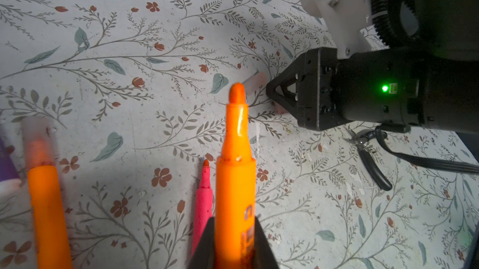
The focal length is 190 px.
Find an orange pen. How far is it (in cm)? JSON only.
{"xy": [228, 241], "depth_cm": 6.3}
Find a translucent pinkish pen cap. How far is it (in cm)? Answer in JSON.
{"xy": [36, 126], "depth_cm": 14.0}
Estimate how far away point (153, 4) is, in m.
0.240
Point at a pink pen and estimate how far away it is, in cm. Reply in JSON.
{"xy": [204, 192], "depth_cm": 16.2}
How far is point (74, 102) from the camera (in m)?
0.162
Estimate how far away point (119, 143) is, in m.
0.163
